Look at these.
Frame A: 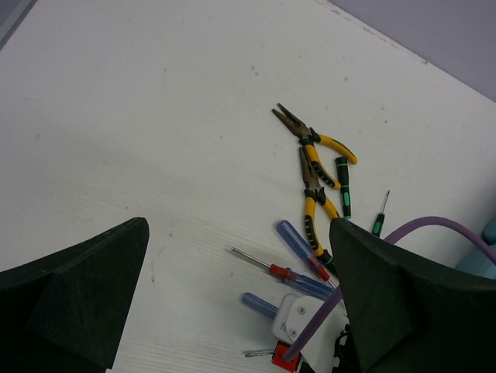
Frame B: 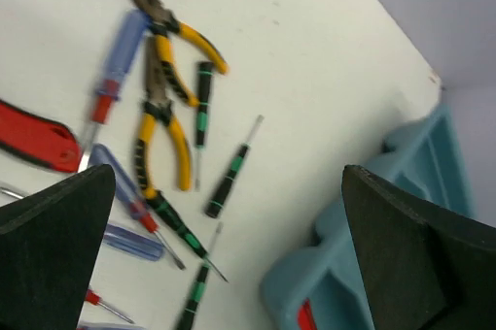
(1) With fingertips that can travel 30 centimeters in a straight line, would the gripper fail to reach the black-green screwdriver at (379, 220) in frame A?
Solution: Yes
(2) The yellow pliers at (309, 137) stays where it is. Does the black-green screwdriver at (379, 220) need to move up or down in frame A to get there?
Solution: Up
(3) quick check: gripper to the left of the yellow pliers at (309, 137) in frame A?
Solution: Yes
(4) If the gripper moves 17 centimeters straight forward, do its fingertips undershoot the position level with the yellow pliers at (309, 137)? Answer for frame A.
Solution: Yes
